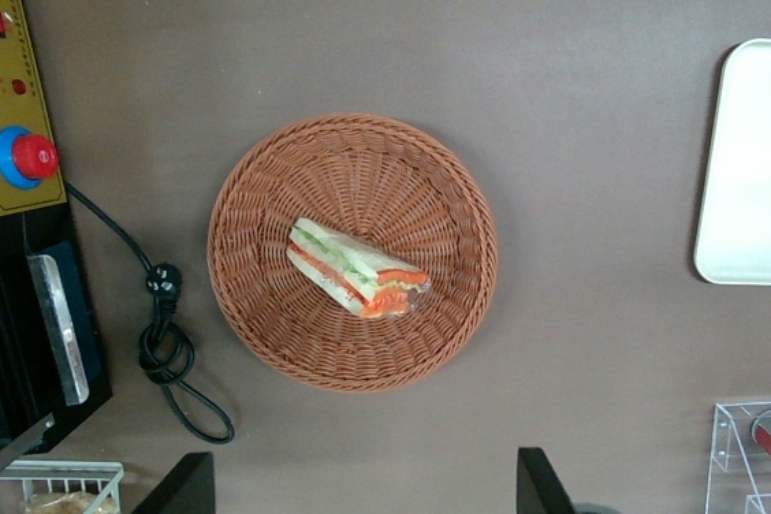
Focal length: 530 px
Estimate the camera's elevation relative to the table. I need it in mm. 579 millimeters
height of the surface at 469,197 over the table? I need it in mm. 57 millimeters
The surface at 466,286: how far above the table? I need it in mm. 39 millimeters
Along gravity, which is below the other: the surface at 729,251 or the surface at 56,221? The surface at 729,251
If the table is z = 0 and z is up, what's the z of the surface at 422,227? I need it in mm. 17 millimeters
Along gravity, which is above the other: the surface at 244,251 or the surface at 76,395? The surface at 76,395
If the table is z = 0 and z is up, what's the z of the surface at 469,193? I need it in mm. 56 millimeters
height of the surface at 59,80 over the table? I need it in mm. 0 millimeters
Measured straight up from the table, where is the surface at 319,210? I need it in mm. 15 millimeters
